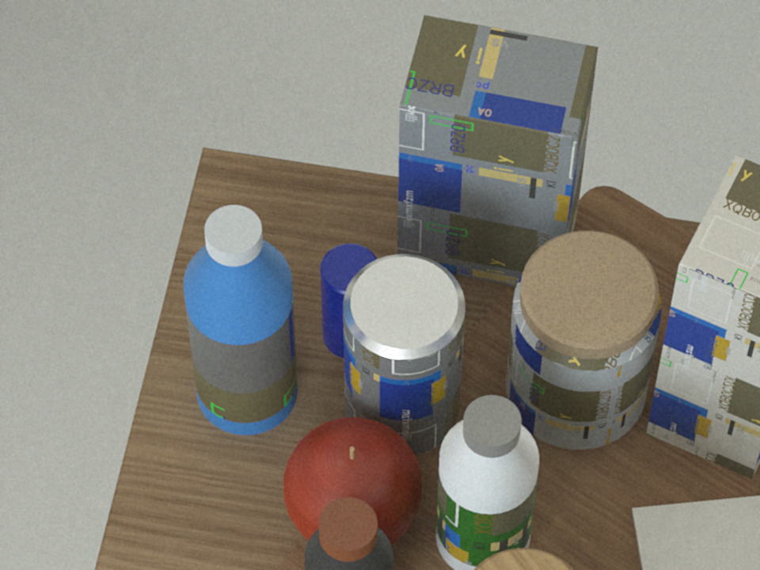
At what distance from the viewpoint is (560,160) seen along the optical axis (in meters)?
1.434

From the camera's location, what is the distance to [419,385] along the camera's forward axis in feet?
4.676

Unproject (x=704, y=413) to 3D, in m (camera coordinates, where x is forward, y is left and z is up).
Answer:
(1.458, -0.180, -0.072)

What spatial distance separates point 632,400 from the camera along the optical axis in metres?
1.469

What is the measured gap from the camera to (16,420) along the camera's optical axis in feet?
8.241

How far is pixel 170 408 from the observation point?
1.518 meters

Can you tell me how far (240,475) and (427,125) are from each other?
0.758 feet

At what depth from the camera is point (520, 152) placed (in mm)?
1436

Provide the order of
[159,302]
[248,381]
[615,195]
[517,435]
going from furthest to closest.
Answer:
1. [159,302]
2. [615,195]
3. [248,381]
4. [517,435]

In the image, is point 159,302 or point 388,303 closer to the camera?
point 388,303

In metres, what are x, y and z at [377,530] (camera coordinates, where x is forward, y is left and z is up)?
(1.334, 0.001, -0.125)

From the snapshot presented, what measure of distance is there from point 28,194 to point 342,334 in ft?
3.895

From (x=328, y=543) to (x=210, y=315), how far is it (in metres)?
0.151

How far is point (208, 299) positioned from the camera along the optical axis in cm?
139.8

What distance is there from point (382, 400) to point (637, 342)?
0.144 meters

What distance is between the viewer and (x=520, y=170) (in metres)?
1.451

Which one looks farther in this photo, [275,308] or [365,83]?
[365,83]
